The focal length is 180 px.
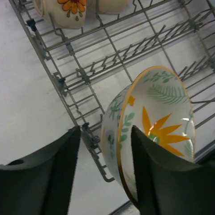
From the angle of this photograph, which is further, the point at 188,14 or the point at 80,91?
the point at 188,14

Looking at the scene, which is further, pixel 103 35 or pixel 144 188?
pixel 103 35

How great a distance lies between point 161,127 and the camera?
222 mm

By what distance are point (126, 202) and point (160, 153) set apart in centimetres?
38.1

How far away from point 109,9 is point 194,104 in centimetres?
31.8

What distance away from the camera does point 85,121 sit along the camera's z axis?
395 millimetres

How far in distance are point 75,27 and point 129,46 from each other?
13.7cm

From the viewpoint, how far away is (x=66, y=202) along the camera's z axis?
0.348 ft

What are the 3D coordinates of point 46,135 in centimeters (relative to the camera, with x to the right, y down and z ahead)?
(-13.1, 6.1, 38.1)

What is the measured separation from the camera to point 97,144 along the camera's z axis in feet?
1.07

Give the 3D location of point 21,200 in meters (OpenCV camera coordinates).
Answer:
(-0.030, 0.032, 0.061)

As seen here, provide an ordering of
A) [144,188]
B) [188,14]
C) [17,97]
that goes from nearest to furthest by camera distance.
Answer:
[144,188] → [17,97] → [188,14]

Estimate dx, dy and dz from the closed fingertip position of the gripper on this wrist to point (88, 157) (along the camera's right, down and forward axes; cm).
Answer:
(-3.9, 8.8, 24.8)

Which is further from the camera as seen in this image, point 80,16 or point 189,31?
point 189,31

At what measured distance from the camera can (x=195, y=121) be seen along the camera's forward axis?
0.46 metres

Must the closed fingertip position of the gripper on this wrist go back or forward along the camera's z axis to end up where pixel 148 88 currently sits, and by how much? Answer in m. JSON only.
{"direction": "forward", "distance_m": 0.056}

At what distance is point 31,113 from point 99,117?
0.486 feet

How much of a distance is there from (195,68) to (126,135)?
0.36m

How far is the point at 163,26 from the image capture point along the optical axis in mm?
445

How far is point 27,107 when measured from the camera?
37.6 centimetres

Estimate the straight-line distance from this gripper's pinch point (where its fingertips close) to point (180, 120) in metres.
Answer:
0.12

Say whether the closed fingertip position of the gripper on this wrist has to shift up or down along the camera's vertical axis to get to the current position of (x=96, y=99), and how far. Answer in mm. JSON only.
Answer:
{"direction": "up", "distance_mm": 43}

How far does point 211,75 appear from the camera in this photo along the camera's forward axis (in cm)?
47.2

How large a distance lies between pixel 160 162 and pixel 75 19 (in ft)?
0.98

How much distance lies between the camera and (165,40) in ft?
1.44

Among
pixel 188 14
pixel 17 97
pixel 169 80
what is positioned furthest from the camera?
pixel 188 14

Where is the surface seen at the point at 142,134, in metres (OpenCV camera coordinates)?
(0.024, 0.019, 0.121)
